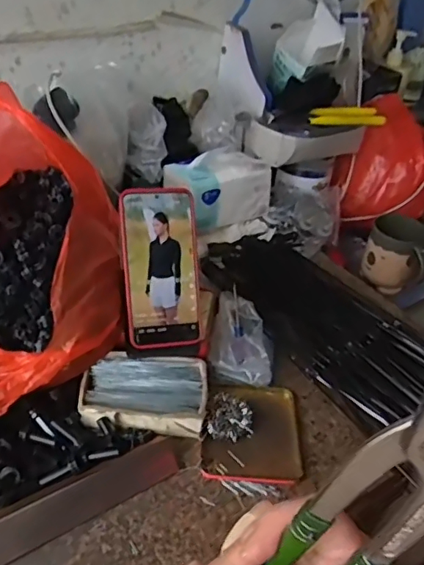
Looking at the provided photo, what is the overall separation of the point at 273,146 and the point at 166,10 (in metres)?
0.260

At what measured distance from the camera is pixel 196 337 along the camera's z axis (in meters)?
0.577

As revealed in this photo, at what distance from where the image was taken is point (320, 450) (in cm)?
55.5

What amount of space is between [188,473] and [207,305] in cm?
21.5

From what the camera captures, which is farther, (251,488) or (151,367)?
(151,367)

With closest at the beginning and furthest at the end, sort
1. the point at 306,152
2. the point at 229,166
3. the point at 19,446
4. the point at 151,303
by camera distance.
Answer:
the point at 19,446 → the point at 151,303 → the point at 229,166 → the point at 306,152

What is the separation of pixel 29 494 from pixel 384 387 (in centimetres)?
37.9

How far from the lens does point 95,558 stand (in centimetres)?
43.8

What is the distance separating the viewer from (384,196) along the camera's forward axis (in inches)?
38.10

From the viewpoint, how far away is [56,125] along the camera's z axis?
0.691 m

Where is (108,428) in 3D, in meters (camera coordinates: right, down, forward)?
(-0.103, 0.146, 0.521)

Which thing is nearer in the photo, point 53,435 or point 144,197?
point 53,435

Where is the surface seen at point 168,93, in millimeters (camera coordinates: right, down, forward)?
(-75, -319, 948)

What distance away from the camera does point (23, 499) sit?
18.24 inches

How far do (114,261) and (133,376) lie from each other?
0.417ft

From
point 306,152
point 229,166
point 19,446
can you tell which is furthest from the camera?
point 306,152

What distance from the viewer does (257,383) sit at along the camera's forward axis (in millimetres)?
591

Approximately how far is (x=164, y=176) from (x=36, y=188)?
247 millimetres

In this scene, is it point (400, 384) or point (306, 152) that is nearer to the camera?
point (400, 384)

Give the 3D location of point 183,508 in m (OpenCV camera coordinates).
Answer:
(-0.026, 0.211, 0.483)

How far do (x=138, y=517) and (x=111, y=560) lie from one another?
44mm

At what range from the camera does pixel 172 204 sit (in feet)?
1.875

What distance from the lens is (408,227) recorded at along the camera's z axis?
2.891ft
